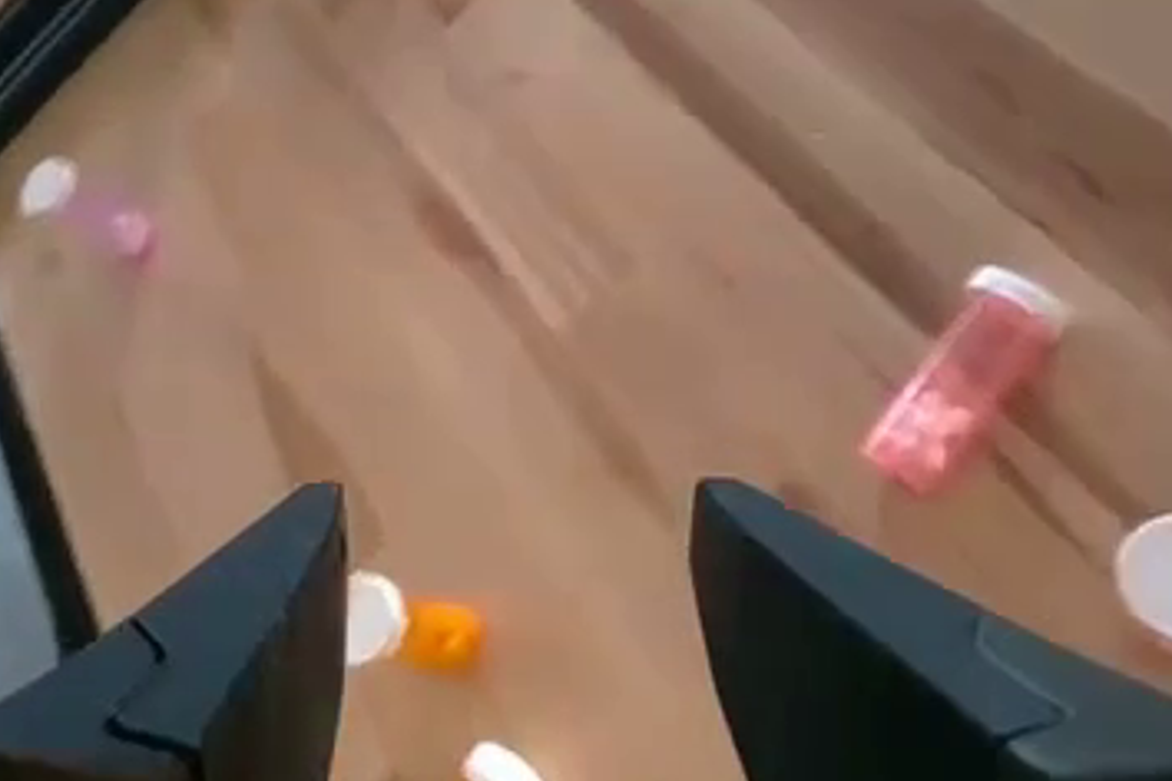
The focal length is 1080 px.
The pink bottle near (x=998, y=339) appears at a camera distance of 29 centimetres.
